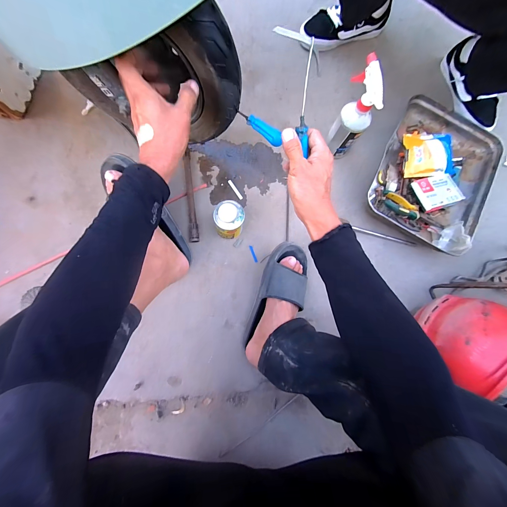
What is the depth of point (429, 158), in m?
0.601
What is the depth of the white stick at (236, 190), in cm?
61.2
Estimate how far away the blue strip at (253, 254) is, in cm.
59.2
